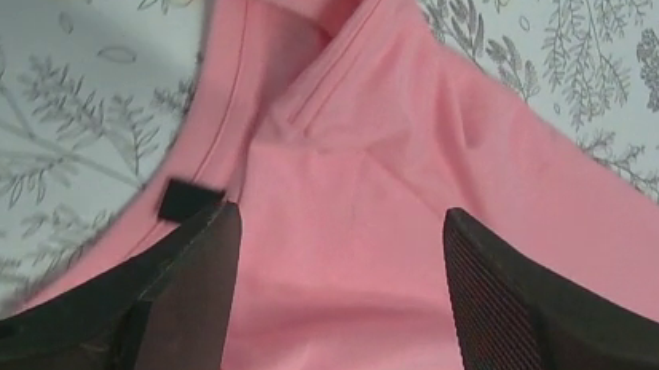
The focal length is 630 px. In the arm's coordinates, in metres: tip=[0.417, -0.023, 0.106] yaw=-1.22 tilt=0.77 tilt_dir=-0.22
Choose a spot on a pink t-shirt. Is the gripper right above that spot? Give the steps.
Pink t-shirt: pixel (345, 126)
Going straight down, the gripper lands at: (225, 141)
Gap right in the picture ≈ 0.037 m
Gap up in the picture ≈ 0.006 m
Picture right, in the arm's axes = (cos(yaw), sin(yaw)) = (cos(-1.22), sin(-1.22)) = (0.344, -0.939)
Picture up, in the arm's axes = (-sin(yaw), cos(yaw)) = (0.939, 0.344)
Move = gap right * picture right + gap up * picture up = 0.037 * (0.344, -0.939) + 0.006 * (0.939, 0.344) = (0.018, -0.033) m
Target = tip + move = (0.417, -0.023) + (0.018, -0.033) = (0.435, -0.056) m
Length of the move = sqrt(0.018^2 + (-0.033)^2) = 0.038 m
Lined up (within 0.02 m)? 0.038 >= 0.02, so no
